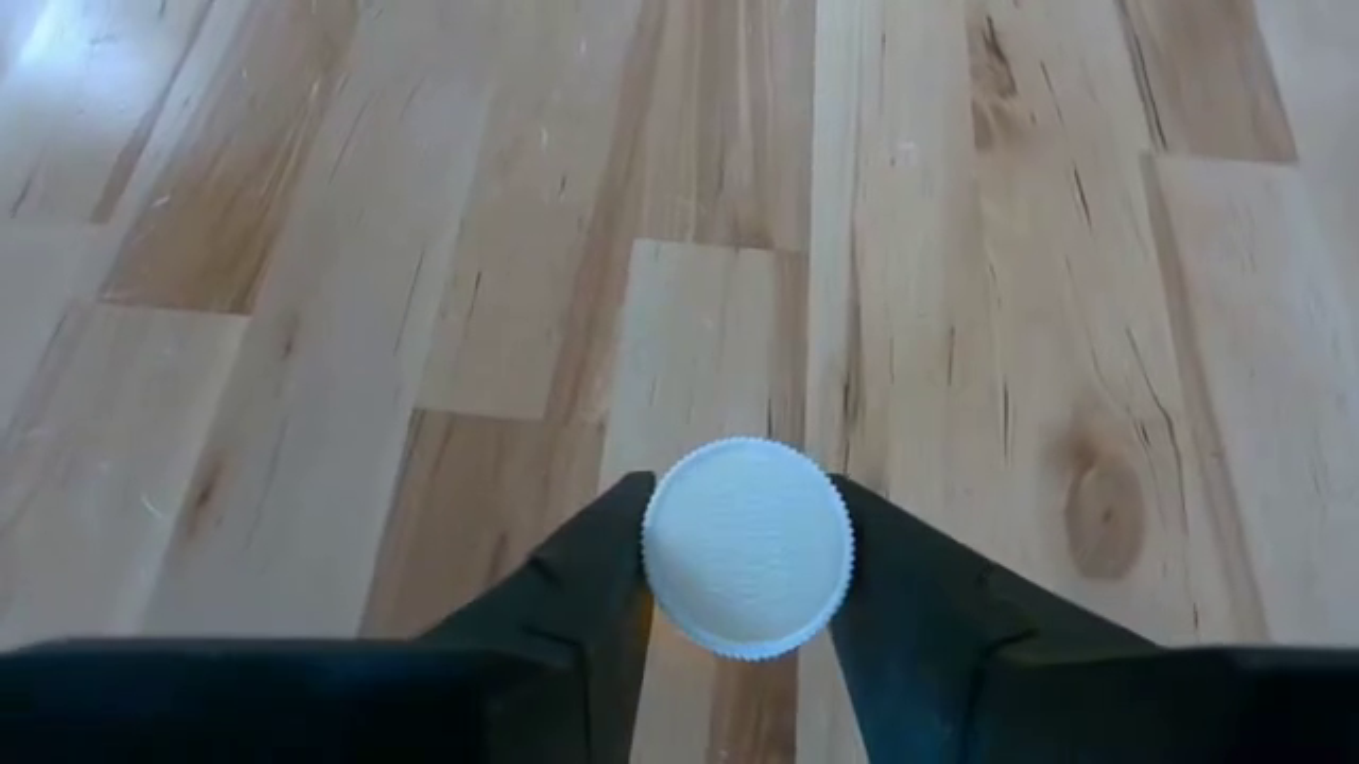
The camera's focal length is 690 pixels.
the white cap at (748, 537) aperture needed	2.6 centimetres
sensor-to-white cap at (748, 537) distance	8.5 centimetres
